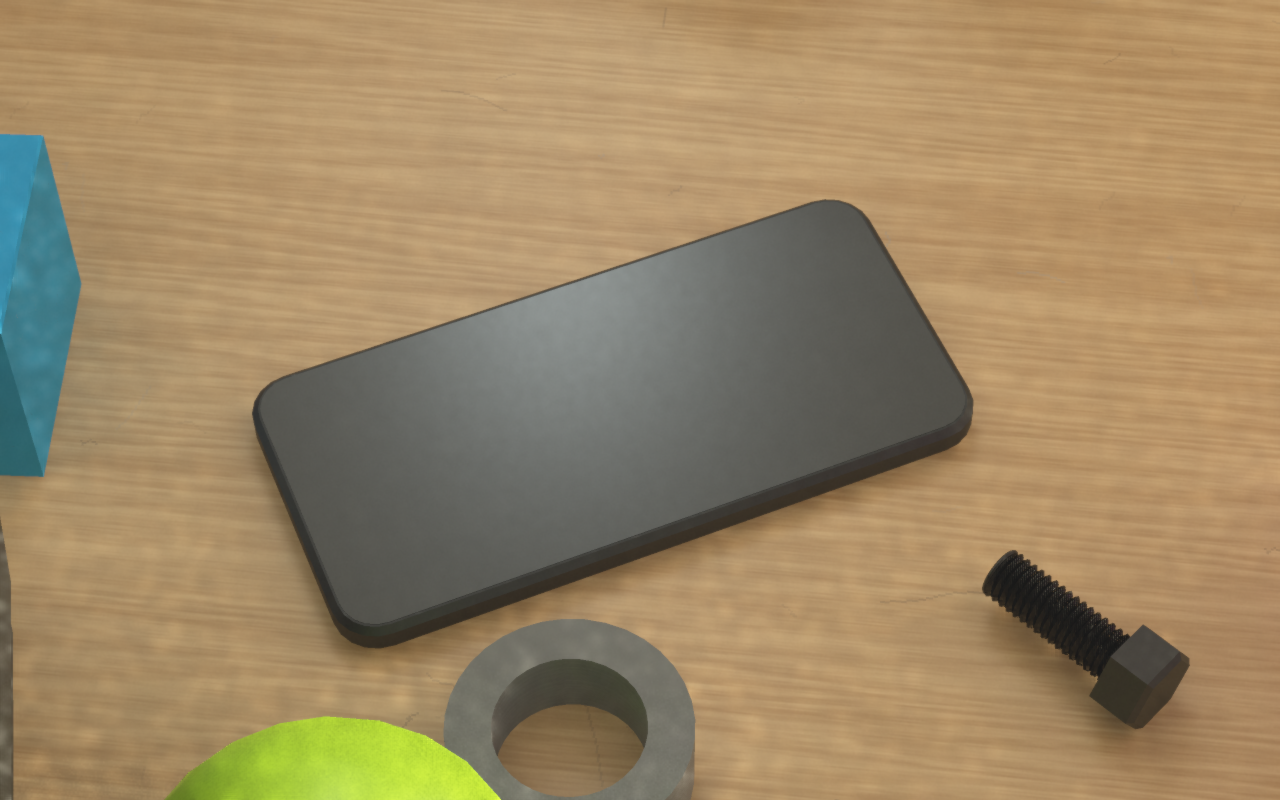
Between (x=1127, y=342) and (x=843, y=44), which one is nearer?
(x=1127, y=342)

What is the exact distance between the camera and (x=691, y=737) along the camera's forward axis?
0.60 m

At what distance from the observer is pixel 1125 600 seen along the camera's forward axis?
0.65 metres

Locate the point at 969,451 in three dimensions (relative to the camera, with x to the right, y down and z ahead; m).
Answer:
(0.074, 0.012, 0.669)

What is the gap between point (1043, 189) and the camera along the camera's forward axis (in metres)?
0.71

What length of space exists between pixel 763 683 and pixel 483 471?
0.08 meters

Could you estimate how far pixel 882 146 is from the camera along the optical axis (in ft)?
2.36

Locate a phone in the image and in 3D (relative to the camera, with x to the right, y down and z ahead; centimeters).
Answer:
[606, 420], at (-0.7, 0.5, 66.4)

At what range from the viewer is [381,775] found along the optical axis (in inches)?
21.39

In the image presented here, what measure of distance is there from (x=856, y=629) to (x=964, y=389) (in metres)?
0.06

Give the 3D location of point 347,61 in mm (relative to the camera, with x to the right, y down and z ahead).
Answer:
(-72, -84, 737)

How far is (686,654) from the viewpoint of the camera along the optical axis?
63.9 cm

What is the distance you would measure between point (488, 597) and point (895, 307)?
11.9 centimetres

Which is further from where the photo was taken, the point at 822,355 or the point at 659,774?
the point at 822,355

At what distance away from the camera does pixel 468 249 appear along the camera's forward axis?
2.306 feet

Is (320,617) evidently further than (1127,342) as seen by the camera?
No

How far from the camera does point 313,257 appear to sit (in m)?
0.70

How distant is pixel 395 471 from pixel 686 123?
12.6 centimetres
